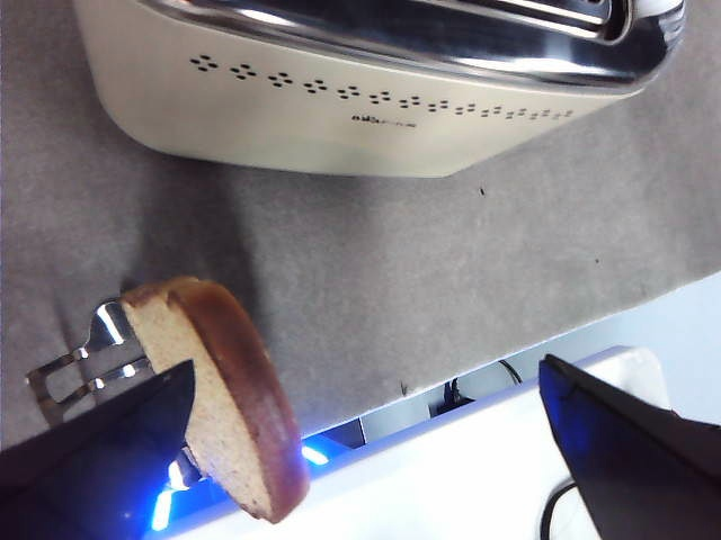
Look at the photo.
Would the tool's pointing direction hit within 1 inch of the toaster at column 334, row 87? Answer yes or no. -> no
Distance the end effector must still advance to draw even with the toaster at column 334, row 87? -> The gripper's remaining advance to be level with the toaster at column 334, row 87 is 3.7 inches.
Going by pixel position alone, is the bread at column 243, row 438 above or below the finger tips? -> The bread at column 243, row 438 appears below the finger tips in the camera image.
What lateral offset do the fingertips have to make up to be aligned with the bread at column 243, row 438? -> The TCP must translate sideways to align with the bread at column 243, row 438, by 0.9 inches left.
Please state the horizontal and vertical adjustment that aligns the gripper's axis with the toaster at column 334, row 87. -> In the gripper's own frame, pointing the fingers straight at the toaster at column 334, row 87 calls for a shift of 0.5 inches left and 2.7 inches up.
